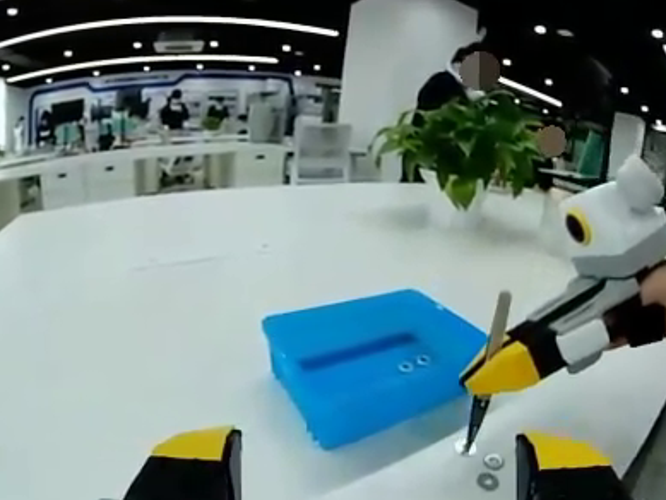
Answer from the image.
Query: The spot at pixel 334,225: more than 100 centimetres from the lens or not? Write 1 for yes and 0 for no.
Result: 0
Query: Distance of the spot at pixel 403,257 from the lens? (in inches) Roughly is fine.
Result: About 24 inches.
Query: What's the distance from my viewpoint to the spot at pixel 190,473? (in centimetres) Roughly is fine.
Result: Close to 8 centimetres.
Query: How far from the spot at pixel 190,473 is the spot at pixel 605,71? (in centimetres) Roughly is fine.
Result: About 222 centimetres.
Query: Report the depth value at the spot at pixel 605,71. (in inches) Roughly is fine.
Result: 54 inches from the camera.
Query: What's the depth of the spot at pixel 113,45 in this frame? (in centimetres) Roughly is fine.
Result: I'd estimate 406 centimetres.
